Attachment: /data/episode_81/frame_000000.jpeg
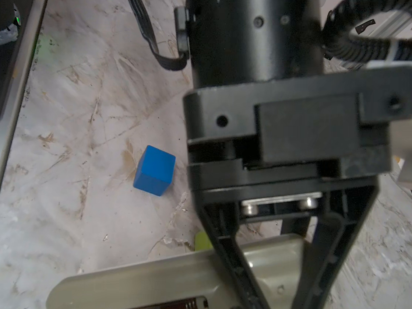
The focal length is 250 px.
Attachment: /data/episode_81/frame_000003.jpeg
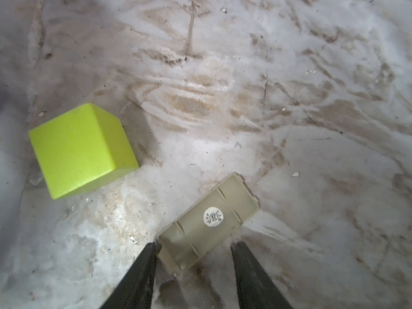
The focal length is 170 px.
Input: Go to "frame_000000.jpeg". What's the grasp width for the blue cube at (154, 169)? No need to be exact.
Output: It's about 3 cm across.
